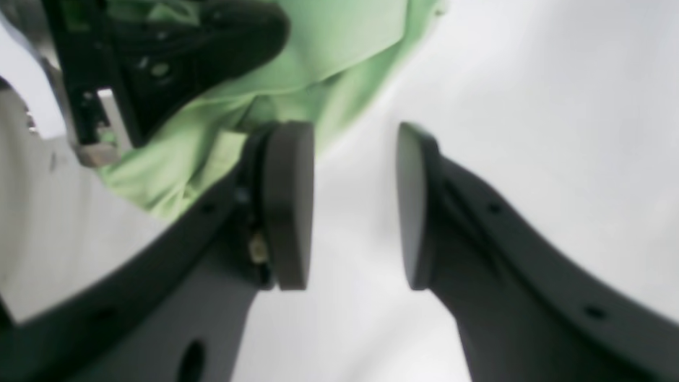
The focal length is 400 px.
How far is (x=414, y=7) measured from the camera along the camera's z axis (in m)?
0.22

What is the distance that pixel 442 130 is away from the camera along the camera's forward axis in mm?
226

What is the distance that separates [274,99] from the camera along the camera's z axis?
226 mm

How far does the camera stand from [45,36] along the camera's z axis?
14.6 cm
